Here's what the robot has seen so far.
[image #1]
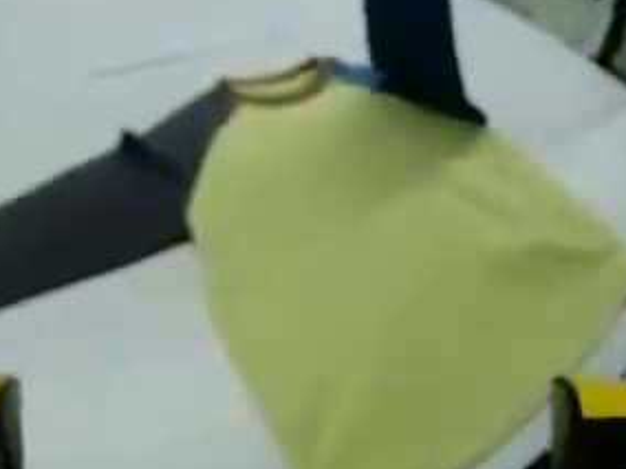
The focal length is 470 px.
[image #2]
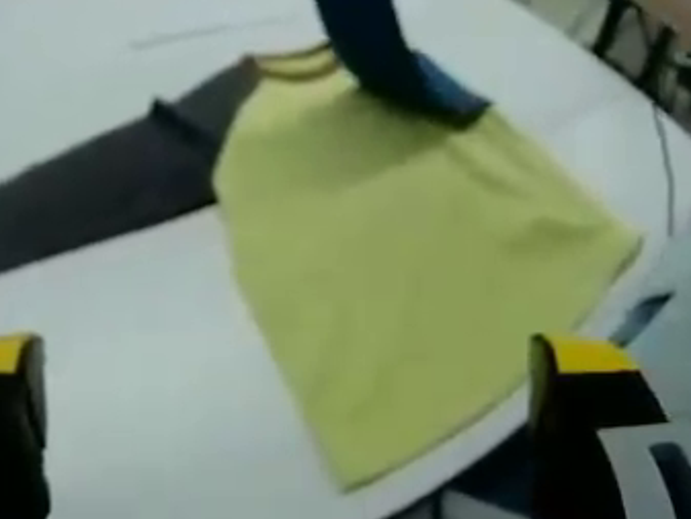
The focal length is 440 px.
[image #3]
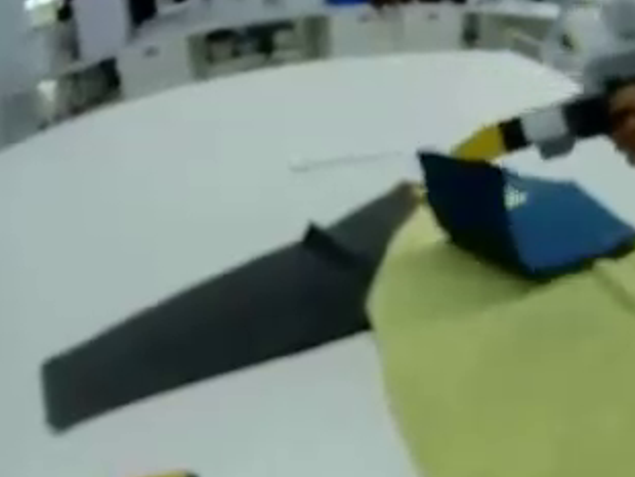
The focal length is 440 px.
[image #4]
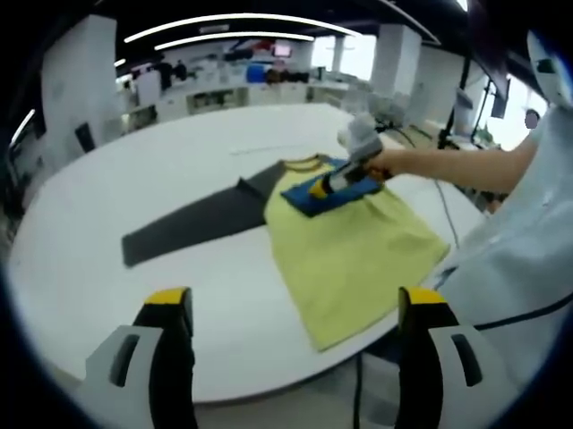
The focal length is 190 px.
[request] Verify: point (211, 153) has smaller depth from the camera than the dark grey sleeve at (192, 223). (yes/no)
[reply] no
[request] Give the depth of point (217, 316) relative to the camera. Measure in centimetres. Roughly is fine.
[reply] 22
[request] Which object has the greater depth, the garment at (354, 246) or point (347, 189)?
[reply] point (347, 189)
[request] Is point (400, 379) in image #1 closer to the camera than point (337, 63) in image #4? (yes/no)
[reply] yes
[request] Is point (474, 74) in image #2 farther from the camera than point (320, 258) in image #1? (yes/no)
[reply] yes
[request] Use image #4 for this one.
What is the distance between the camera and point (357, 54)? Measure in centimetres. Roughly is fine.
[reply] 372
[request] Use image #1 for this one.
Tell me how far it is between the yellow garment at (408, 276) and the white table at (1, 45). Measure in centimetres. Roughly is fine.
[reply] 68
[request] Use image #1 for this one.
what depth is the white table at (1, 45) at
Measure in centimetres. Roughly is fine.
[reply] 57
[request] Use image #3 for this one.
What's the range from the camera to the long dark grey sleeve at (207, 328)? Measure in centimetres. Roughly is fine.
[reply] 37
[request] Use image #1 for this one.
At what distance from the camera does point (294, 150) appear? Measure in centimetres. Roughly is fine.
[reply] 43
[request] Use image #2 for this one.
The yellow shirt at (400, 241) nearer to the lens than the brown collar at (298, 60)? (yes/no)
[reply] yes
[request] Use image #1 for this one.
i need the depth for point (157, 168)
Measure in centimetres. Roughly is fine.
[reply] 40
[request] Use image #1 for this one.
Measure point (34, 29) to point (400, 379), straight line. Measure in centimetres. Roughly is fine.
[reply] 73
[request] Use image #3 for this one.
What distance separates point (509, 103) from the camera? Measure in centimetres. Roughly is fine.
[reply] 77
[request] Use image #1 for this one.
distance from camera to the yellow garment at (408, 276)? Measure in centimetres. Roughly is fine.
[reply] 34
